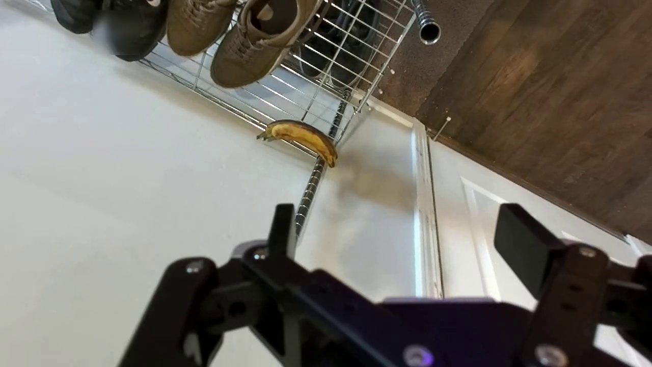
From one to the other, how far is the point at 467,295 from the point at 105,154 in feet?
2.478

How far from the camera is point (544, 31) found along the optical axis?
44.92 inches

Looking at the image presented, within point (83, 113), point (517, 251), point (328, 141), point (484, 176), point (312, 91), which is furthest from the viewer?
point (484, 176)

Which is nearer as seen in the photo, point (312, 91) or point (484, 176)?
point (312, 91)

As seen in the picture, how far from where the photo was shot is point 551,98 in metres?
1.247

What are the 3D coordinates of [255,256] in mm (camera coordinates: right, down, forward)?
(-22, 22, 113)

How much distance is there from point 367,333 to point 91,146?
684mm

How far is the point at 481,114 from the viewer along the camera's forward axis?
132.6cm

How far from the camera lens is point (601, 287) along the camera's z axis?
95mm

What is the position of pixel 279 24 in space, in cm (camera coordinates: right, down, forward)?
(-8.5, -28.4, 66.3)

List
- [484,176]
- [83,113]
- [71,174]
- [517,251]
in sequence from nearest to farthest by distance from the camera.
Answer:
1. [517,251]
2. [71,174]
3. [83,113]
4. [484,176]

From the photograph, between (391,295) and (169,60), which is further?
(169,60)

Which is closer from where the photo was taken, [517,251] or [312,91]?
[517,251]

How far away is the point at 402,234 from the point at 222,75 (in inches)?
20.09

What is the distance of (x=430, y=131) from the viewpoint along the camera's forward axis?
1.393 metres

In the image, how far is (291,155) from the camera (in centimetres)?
85.9

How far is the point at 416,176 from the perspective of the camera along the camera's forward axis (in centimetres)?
108.0

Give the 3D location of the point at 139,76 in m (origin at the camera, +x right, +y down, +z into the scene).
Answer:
(-0.410, -0.237, 0.814)

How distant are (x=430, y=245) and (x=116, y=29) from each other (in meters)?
0.779

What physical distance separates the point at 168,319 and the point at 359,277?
0.623 metres

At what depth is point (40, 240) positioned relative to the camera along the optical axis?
0.480 metres

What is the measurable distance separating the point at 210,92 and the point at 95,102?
25.0cm

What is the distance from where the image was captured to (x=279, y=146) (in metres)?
0.853
